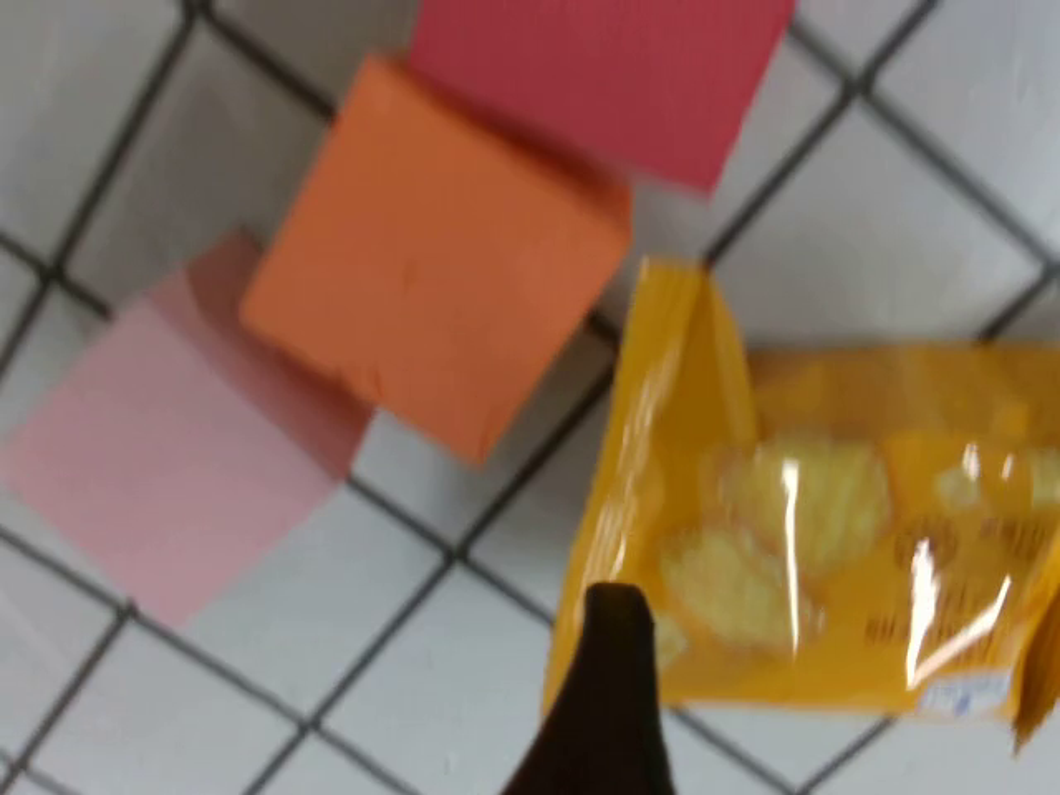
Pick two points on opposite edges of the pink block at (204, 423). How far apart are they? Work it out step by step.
Real size ≈ 4.0 cm
Opposite edges: (71, 539), (279, 359)
Apparent size = √((279 - 71)² + (539 - 359)²) = 275 px
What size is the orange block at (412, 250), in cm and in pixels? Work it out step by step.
Real size ≈ 3.8 cm
Opposite edges: (303, 192), (570, 335)
Apparent size = √((570 - 303)² + (335 - 192)²) = 303 px
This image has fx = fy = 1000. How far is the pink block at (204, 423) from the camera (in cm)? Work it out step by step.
Depth = focal length · real size / apparent size = 1000 · 4.0 / 275 = 14.5 cm
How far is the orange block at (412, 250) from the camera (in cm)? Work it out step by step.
Depth = focal length · real size / apparent size = 1000 · 3.8 / 303 = 12.5 cm
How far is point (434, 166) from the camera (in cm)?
12.4
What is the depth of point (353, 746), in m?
0.20
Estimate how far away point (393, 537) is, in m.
0.18
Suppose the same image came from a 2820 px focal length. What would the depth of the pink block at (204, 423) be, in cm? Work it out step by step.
Depth = focal length · real size / apparent size = 2820 · 4.0 / 275 = 41.0 cm
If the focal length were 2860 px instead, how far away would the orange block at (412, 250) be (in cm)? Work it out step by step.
Depth = focal length · real size / apparent size = 2860 · 3.8 / 303 = 35.9 cm
